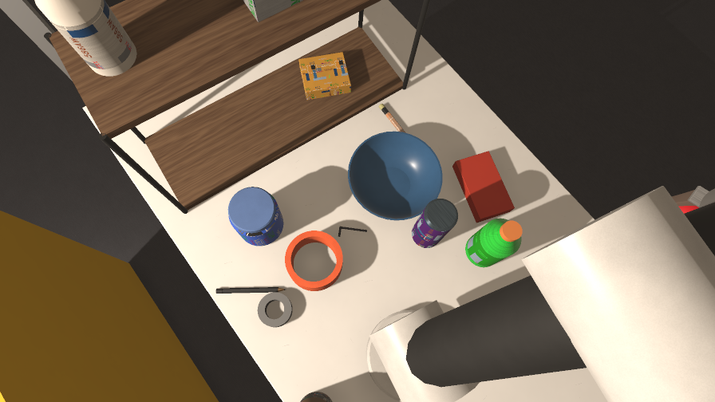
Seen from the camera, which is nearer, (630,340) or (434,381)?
(630,340)

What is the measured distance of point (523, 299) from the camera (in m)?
0.387

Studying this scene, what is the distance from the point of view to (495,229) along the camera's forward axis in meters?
0.722

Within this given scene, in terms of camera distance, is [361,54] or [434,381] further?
[361,54]

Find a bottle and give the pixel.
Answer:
(494, 242)

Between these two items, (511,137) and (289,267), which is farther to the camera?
(511,137)

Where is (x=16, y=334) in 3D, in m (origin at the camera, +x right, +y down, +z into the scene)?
(-0.548, 0.215, 0.748)

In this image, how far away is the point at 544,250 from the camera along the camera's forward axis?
0.316 meters

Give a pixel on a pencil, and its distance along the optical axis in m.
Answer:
(248, 290), 0.792 m

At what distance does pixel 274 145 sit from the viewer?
2.853 ft

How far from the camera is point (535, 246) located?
84.6 centimetres

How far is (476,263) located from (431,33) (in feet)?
4.537

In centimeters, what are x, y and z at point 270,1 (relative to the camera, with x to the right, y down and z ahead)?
(-10.7, -24.6, 57.7)

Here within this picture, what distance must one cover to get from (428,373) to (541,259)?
0.293 m

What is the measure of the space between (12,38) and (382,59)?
1.720 metres

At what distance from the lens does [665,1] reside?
204.4 centimetres

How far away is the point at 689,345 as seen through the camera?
0.271m

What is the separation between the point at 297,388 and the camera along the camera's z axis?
0.757 metres

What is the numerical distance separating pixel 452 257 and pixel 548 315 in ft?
1.578
